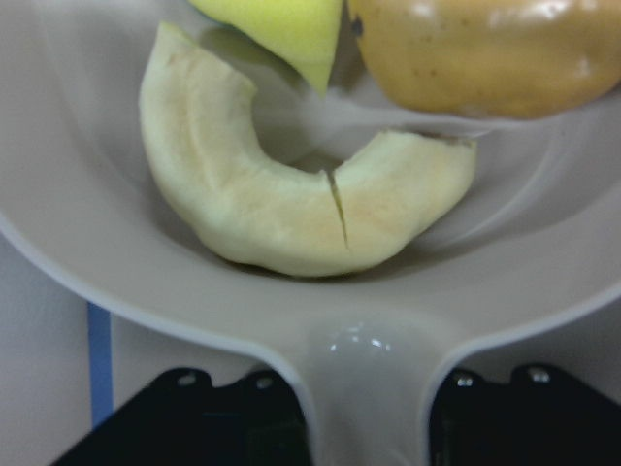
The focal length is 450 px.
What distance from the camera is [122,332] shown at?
184 mm

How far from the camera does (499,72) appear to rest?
0.133 meters

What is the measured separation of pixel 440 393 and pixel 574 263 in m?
0.069

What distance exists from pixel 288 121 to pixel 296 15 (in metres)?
0.041

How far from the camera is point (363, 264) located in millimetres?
143

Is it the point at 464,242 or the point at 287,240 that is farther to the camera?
the point at 464,242

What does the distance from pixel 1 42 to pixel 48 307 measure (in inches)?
3.94

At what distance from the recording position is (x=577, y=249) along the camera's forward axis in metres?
0.145

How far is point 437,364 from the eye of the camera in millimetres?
113

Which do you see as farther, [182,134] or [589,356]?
[589,356]

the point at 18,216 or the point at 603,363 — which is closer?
the point at 18,216

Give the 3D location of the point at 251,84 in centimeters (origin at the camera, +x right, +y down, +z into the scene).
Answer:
(-2.0, -4.5, 13.9)

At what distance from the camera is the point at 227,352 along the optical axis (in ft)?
0.597

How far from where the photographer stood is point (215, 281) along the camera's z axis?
141mm

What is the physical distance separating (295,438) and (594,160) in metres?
0.142

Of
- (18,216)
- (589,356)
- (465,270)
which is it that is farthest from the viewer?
(589,356)

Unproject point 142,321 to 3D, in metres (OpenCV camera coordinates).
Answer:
(-0.047, 0.024, 0.122)

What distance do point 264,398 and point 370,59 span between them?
10.4 centimetres

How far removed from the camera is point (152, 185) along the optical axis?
6.43 inches

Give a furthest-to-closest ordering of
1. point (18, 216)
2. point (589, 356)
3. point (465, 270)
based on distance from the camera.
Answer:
point (589, 356), point (465, 270), point (18, 216)

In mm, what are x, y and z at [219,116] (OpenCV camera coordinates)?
(-29, -34, 136)

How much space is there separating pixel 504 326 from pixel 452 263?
37mm

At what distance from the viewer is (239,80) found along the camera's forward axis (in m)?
0.136
